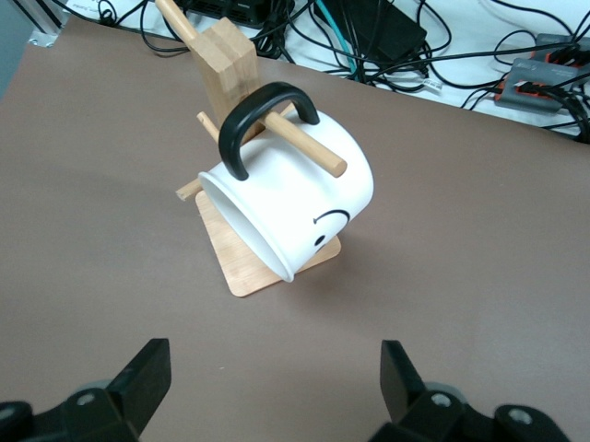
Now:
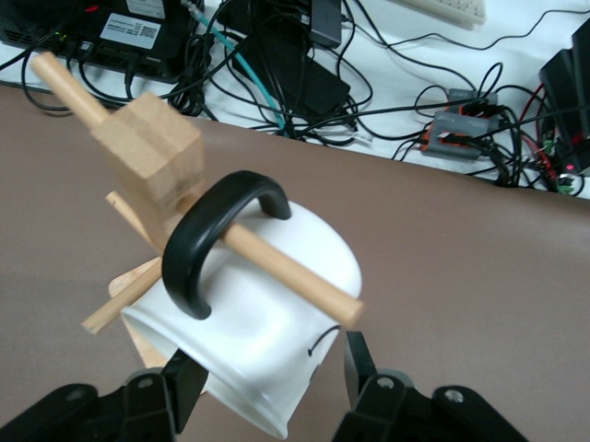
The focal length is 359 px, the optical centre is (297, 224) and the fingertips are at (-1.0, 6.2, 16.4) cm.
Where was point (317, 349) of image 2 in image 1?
[321, 222]
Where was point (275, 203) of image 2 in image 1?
[306, 110]
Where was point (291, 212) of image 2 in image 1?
[319, 119]
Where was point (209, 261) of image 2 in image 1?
[257, 144]
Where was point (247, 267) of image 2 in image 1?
[282, 148]
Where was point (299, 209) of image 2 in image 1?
[327, 118]
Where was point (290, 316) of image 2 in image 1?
[305, 187]
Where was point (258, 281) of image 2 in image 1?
[289, 159]
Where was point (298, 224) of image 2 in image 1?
[325, 124]
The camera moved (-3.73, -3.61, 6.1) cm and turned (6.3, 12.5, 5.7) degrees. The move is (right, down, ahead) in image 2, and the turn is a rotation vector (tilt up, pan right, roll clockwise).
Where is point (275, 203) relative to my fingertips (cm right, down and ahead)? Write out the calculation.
In image 1: (306, 110)
Lens distortion: small
Without the rotation = (306, 110) rotated by (-6.3, -12.5, -5.7) degrees = (218, 154)
Disparity in x = 218 - 275 = -57 px
Pixels from centre = 218 - 297 = -79 px
Depth = (focal length * move right - pixels from centre * move ahead) / disparity = (359 * (-3.73) - (-79) * 6.1) / (-57) = (-1339.07 - (-481.9)) / (-57) = -857.17 / (-57) = 15.0 cm
Right of the camera = (x - centre x) * depth / focal length = (275 - 297) * 15.0 / 359 = -0.9 cm
Down from the camera = (y - centre y) * depth / focal length = (203 - 224) * 15.0 / 359 = -0.9 cm
Offset = (right, down, depth) - fingertips = (-0.9, -0.9, 15.0) - (-1.0, 6.2, 16.4) = (0.1, -7.1, -1.4) cm
Between the fingers? no
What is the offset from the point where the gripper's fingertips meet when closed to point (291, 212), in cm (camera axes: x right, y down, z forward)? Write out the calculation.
In image 1: (319, 119)
Lens distortion: small
Without the rotation = (319, 119) rotated by (-6.3, -12.5, -5.7) degrees = (232, 162)
Disparity in x = 232 - 291 = -59 px
Pixels from centre = 232 - 297 = -65 px
Depth = (focal length * move right - pixels from centre * move ahead) / disparity = (359 * (-3.73) - (-65) * 6.1) / (-59) = (-1339.07 - (-396.5)) / (-59) = -942.57 / (-59) = 16.0 cm
Right of the camera = (x - centre x) * depth / focal length = (291 - 297) * 16.0 / 359 = -0.3 cm
Down from the camera = (y - centre y) * depth / focal length = (212 - 224) * 16.0 / 359 = -0.5 cm
Offset = (right, down, depth) - fingertips = (-0.3, -0.5, 16.0) - (-1.0, 6.2, 16.4) = (0.7, -6.7, -0.4) cm
Between the fingers? no
